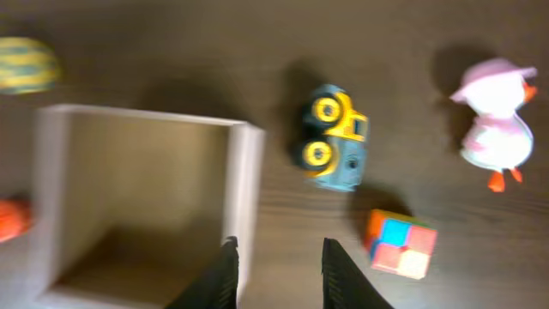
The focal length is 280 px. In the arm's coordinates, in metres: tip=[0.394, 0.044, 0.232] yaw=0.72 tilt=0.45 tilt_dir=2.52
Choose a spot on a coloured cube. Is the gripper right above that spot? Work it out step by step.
Coloured cube: pixel (401, 239)
Where the gripper would land: (295, 183)
Gap right in the image ≈ 0.104 m
Gap up in the image ≈ -0.048 m
Image right, in the arm's axes = (cos(yaw), sin(yaw)) = (cos(0.72), sin(0.72)) = (0.752, 0.659)
Image up, in the arm's axes = (-sin(yaw), cos(yaw)) = (-0.659, 0.752)
Move = gap right · image right + gap up · image up = 0.104 · (0.752, 0.659) + (-0.048) · (-0.659, 0.752) = (0.110, 0.032) m
Goal = tip + move = (0.394, 0.044) + (0.110, 0.032) = (0.504, 0.076) m
Distance to move = √(0.110² + 0.032²) = 0.115 m
Lined up (within 0.02 m)? 0.115 ≥ 0.02, so no
